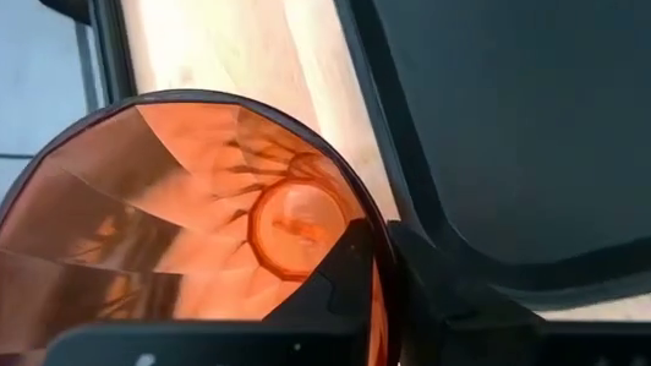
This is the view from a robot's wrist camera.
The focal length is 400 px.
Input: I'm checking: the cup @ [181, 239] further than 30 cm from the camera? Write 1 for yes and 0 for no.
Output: 0
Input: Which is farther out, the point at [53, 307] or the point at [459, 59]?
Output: point at [459, 59]
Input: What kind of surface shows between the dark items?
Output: A pale, light-coloured surface that looks like wood shows between them.
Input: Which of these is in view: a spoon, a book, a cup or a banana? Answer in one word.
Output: Cup
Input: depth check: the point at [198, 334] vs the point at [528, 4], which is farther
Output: point at [528, 4]
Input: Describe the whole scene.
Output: A see-through orange cup with faceted sides is held close to the camera by a black gripper. Behind it is a pale, wood-like surface with a large dark tray-like item on the right. Part of another dark-edged item and a bluish-grey area show at the upper left.
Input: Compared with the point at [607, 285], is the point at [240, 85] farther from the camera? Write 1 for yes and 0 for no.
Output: 1
